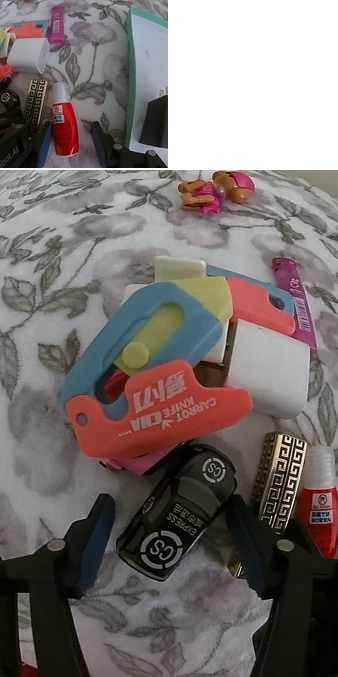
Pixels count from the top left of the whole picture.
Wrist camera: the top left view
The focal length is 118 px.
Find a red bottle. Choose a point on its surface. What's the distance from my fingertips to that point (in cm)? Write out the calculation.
Where the fingertips would meet: at (72, 125), depth ≈ 12.9 cm
Red bottle: at (65, 120), depth ≈ 10.8 cm
Forward = object depth - fingertip depth = 10.8 - 12.9 = -2.1 cm
Right of the fingertips ≈ -0.7 cm
Down from the fingertips ≈ -1.1 cm
Straight-line distance = sqrt(forward^2 + right^2 + down^2) = sqrt((-2.1)^2 + (-0.7)^2 + (-1.1)^2) = 2.5 cm
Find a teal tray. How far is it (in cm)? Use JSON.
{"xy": [131, 73], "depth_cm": 11.7}
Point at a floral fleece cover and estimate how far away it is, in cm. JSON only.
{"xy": [97, 39], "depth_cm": 14.9}
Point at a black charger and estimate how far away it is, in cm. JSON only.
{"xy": [161, 120], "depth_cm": 8.4}
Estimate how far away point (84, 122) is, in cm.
12.7
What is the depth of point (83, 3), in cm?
16.9
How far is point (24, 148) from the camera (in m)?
0.067
